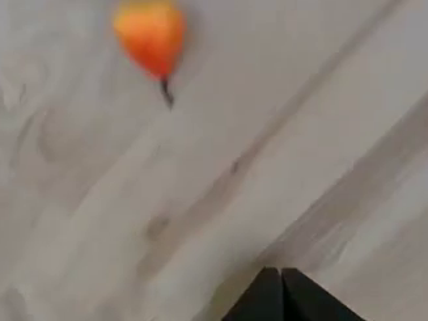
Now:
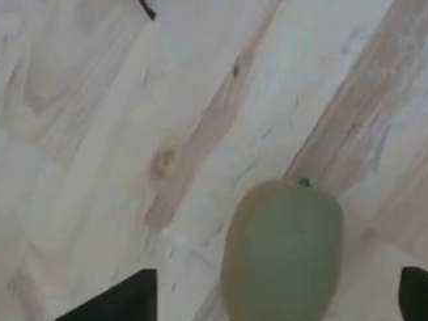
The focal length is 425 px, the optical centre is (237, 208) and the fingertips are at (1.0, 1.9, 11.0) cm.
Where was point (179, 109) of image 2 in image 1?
[181, 187]
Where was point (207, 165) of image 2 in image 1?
[197, 237]
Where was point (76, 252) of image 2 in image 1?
[68, 283]
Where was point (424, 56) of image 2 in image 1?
[390, 189]
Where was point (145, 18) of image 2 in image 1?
[164, 105]
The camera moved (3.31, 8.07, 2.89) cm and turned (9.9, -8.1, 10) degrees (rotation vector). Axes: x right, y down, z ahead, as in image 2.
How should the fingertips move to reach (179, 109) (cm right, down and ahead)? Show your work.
Match in image 1: (181, 187)
Lens distortion: small
With the camera's turn undone = (181, 187) rotated by (-9.9, 8.1, -10) degrees = (245, 265)
Parallax in y = 265 - 109 = 156 px
Pixels from centre = 265 - 208 = 57 px
Depth = (focal length * move down - pixels from centre * move ahead) / parallax = (425 * 8.07 - 57 * 2.89) / 156 = (3429.75 - 164.73) / 156 = 3265.02 / 156 = 20.9 cm
Right of the camera = (x - centre x) * depth / focal length = (179 - 237) * 20.9 / 425 = -2.9 cm
Down from the camera = (y - centre y) * depth / focal length = (109 - 208) * 20.9 / 425 = -4.9 cm
Offset = (right, down, depth) - fingertips = (-2.9, -4.9, 20.9) - (1.0, 1.9, 11.0) = (-3.9, -6.8, 9.9) cm
Between the fingers? no
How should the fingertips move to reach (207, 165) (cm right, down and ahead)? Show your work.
Match in image 1: (197, 237)
Lens distortion: small
With the camera's turn undone = (197, 237) rotated by (-9.9, 8.1, -10) degrees = (269, 313)
Parallax in y = 313 - 165 = 148 px
Pixels from centre = 313 - 208 = 105 px
Depth = (focal length * move down - pixels from centre * move ahead) / parallax = (425 * 8.07 - 105 * 2.89) / 148 = (3429.75 - 303.45) / 148 = 3126.3 / 148 = 21.1 cm
Right of the camera = (x - centre x) * depth / focal length = (207 - 237) * 21.1 / 425 = -1.5 cm
Down from the camera = (y - centre y) * depth / focal length = (165 - 208) * 21.1 / 425 = -2.1 cm
Offset = (right, down, depth) - fingertips = (-1.5, -2.1, 21.1) - (1.0, 1.9, 11.0) = (-2.5, -4.0, 10.1) cm
Between the fingers? no
